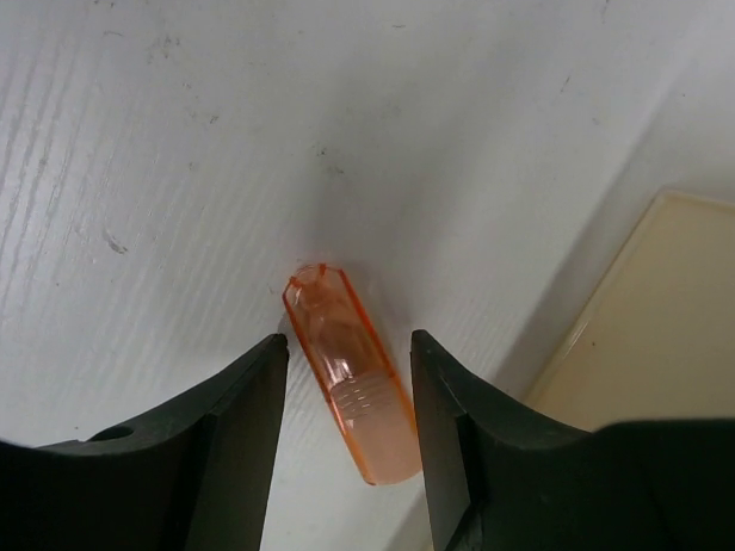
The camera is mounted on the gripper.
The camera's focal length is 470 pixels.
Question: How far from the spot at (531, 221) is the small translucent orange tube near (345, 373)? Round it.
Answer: 8 cm.

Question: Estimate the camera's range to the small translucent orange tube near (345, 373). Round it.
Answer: 15 cm.

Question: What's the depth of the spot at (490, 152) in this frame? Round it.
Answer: 14 cm.

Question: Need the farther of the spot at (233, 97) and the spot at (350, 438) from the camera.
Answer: The spot at (350, 438).

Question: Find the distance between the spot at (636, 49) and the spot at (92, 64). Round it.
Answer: 15 cm.

